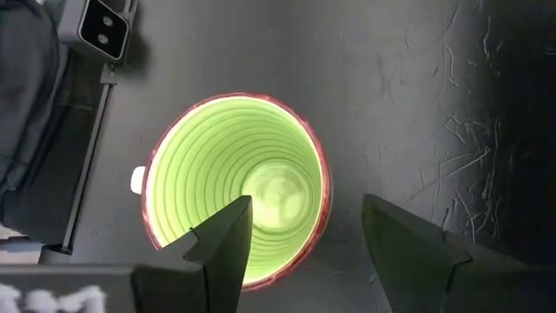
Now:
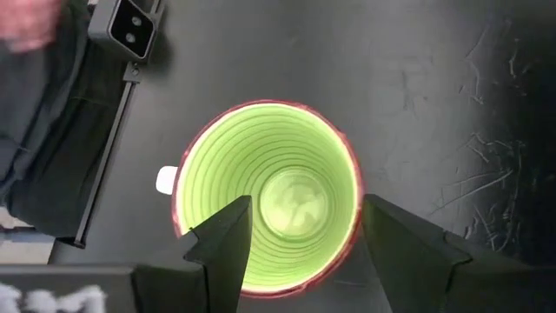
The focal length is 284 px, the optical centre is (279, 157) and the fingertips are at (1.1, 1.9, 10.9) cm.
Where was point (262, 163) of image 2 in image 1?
[240, 158]
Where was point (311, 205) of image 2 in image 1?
[293, 198]
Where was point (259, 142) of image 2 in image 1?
[233, 136]
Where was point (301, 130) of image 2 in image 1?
[271, 122]
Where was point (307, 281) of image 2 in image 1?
[277, 271]
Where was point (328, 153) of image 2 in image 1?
[300, 143]
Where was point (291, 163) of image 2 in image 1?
[269, 156]
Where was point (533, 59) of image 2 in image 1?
[507, 36]
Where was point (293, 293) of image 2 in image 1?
[265, 284]
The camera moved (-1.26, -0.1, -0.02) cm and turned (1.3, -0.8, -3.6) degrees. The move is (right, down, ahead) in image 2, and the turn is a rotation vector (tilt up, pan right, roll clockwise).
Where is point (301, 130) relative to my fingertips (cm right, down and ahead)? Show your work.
Match in image 1: (271, 122)
Lens distortion: small
With the camera's turn undone = (271, 122) rotated by (-1.3, 0.8, 3.6) degrees = (277, 128)
Shift in x = 277 − 301 = -24 px
Pixels from centre = 277 − 279 = -2 px
Depth = (focal length × move right − pixels from centre × move ahead) ÷ shift = (284 × (-1.26) − (-2) × (-0.02)) ÷ (-24) = (-357.84 − 0.04) ÷ (-24) = -357.88 ÷ (-24) = 14.9 cm
Right of the camera = (x − centre x) × depth ÷ focal length = (301 − 279) × 14.9 ÷ 284 = 1.2 cm
Down from the camera = (y − centre y) × depth ÷ focal length = (130 − 157) × 14.9 ÷ 284 = -1.4 cm
From the fingertips = (right, down, depth) − fingertips = (1.2, -1.4, 14.9) − (1.1, 1.9, 10.9) = (0.1, -3.3, 4.0) cm
Between the fingers? no
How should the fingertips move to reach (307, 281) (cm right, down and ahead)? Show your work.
Match in image 1: (277, 271)
Lens distortion: small
With the camera's turn undone = (277, 271) rotated by (-1.3, 0.8, 3.6) degrees = (274, 278)
Shift in x = 274 − 307 = -33 px
Pixels from centre = 274 − 279 = -5 px
Depth = (focal length × move right − pixels from centre × move ahead) ÷ shift = (284 × (-1.26) − (-5) × (-0.02)) ÷ (-33) = (-357.84 − 0.1) ÷ (-33) = -357.94 ÷ (-33) = 10.8 cm
Right of the camera = (x − centre x) × depth ÷ focal length = (307 − 279) × 10.8 ÷ 284 = 1.1 cm
Down from the camera = (y − centre y) × depth ÷ focal length = (281 − 157) × 10.8 ÷ 284 = 4.7 cm
From the fingertips = (right, down, depth) − fingertips = (1.1, 4.7, 10.8) − (1.1, 1.9, 10.9) = (0.0, 2.8, -0.1) cm
Between the fingers? no
